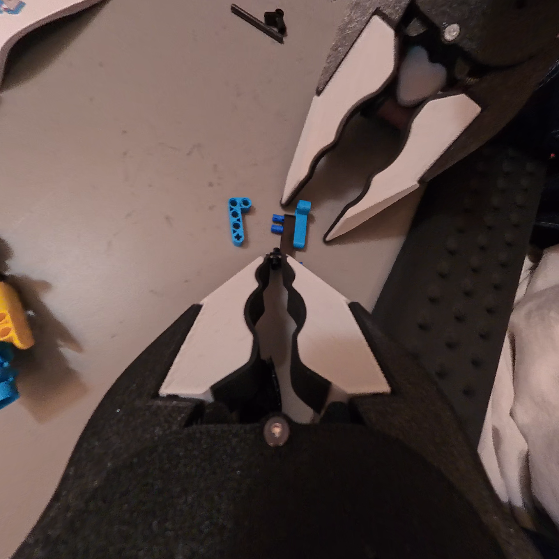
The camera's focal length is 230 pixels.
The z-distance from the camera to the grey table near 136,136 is 15.6 cm.
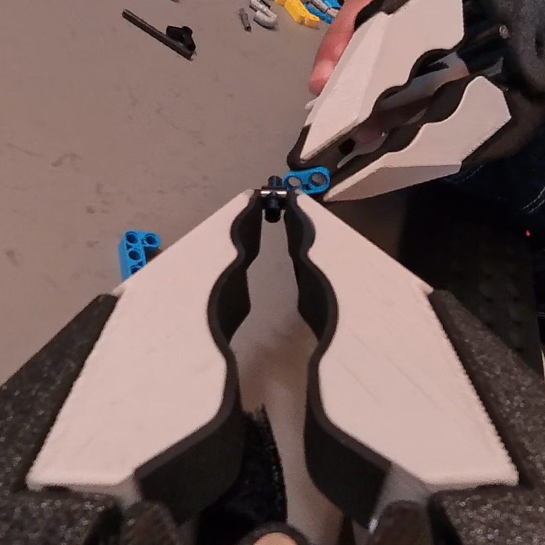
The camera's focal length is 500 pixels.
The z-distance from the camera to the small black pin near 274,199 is 14.0 cm.
